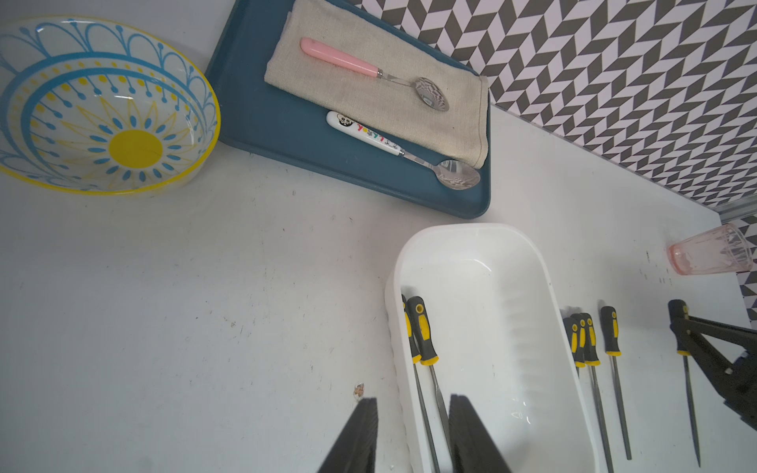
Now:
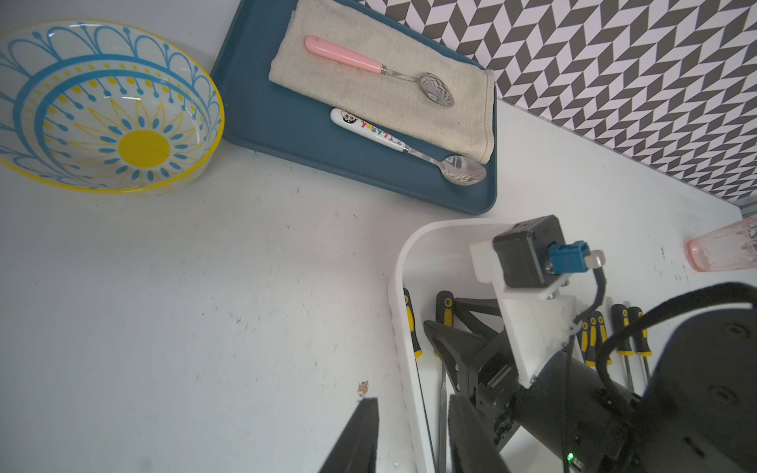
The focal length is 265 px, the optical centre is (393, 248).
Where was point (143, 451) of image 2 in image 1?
[135, 459]
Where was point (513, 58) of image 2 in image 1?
[507, 65]
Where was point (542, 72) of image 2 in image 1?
[534, 80]
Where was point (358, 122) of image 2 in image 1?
[355, 125]
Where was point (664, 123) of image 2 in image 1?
[649, 131]
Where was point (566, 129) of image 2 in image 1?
[557, 135]
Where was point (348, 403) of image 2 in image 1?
[344, 405]
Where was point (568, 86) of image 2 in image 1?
[559, 94]
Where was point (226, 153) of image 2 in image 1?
[221, 155]
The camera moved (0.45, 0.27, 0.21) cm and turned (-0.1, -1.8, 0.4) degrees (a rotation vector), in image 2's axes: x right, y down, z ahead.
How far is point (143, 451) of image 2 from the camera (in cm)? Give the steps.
Same point in image 1: (135, 459)
Lens distortion: small, but non-square pixels can throw off triangulation
Depth by eye ~ 18.6 cm
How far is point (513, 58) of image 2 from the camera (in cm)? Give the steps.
Same point in image 1: (507, 65)
Lens distortion: small, but non-square pixels can throw off triangulation
Depth by eye ~ 37.8 cm
